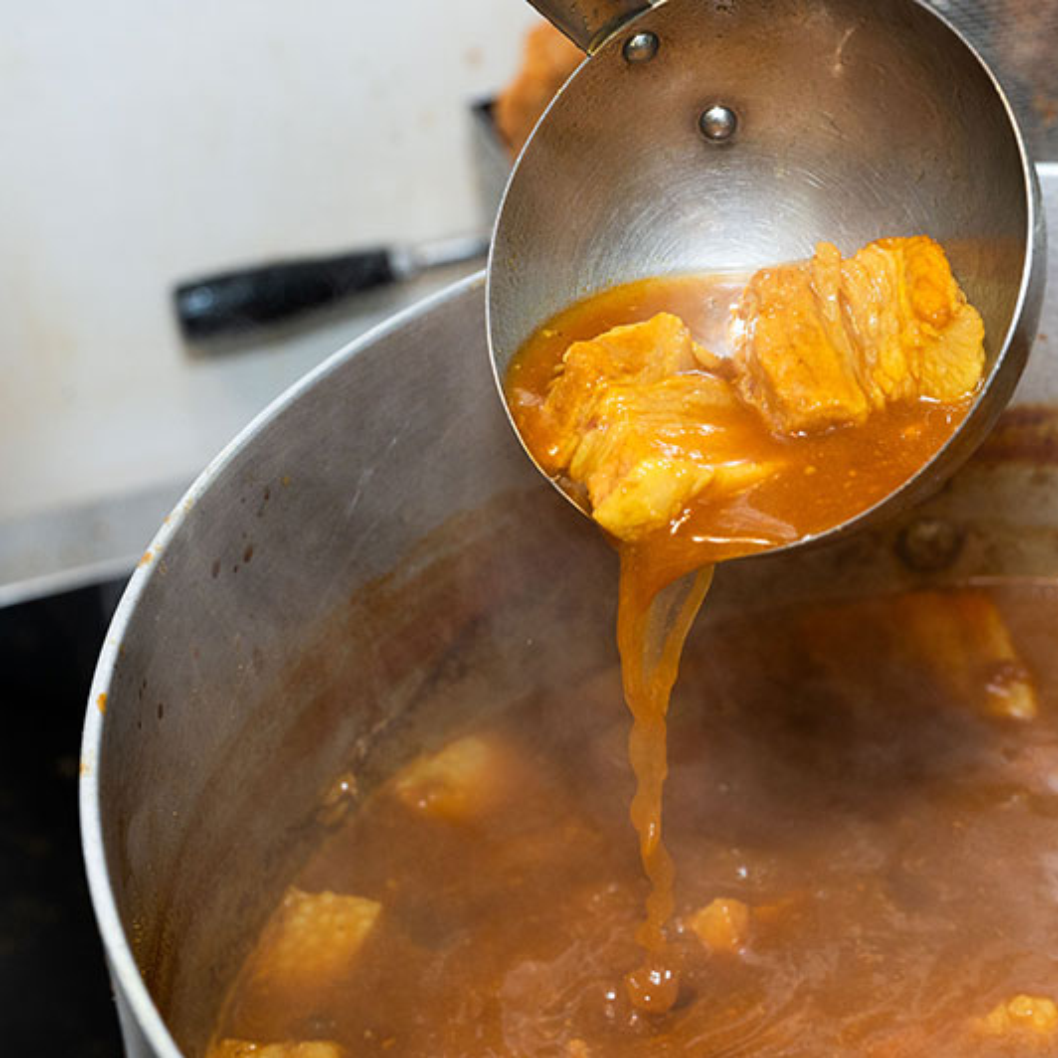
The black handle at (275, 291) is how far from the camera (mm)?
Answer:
1273 mm
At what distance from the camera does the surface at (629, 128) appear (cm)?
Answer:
91.4 cm
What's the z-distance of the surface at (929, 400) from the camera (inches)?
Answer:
34.7 in
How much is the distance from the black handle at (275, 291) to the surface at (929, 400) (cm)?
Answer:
49.4 cm
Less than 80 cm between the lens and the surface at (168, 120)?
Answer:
no
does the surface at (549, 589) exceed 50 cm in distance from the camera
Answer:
yes
